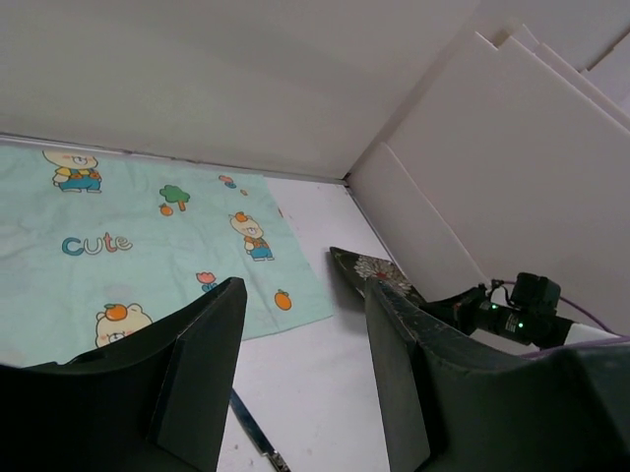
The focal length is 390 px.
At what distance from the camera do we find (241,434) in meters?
0.483

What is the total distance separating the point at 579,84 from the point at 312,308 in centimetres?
68.9

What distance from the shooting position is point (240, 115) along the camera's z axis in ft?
2.446

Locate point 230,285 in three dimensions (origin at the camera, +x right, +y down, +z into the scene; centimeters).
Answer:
(-2.9, 1.5, 13.0)

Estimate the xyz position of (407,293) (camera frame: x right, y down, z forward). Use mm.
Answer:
(201, 117, 869)

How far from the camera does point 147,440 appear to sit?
6.8 centimetres

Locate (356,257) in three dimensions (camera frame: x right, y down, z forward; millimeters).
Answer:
(88, 35, 868)

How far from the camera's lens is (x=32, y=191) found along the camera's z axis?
0.519 meters

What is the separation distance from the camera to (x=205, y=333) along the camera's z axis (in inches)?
3.86

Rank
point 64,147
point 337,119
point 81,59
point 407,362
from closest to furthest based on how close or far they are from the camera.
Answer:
point 407,362 → point 81,59 → point 64,147 → point 337,119

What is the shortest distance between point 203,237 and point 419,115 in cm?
63.4

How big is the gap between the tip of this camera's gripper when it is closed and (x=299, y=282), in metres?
0.572

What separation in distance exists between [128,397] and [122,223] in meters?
0.572

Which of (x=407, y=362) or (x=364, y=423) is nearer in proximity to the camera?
(x=407, y=362)

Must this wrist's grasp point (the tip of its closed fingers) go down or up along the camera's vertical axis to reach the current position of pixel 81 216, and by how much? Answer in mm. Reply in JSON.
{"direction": "up", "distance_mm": 51}

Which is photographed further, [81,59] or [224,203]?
[224,203]

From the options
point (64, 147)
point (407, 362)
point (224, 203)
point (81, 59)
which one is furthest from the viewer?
point (224, 203)

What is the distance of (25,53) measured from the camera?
48.9 centimetres

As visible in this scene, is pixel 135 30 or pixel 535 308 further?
pixel 535 308

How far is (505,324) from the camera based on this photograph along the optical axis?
67.8 cm

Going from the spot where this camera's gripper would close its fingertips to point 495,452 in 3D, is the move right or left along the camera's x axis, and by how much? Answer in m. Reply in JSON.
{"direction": "right", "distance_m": 0.028}

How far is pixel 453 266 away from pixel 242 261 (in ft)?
1.716

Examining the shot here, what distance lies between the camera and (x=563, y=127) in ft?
2.464

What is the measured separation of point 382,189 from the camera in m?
1.055

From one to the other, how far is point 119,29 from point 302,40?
0.297 m

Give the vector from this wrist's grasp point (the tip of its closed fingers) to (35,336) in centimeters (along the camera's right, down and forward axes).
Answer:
(-30.3, 8.8, 26.7)

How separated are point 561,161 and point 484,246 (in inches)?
9.00
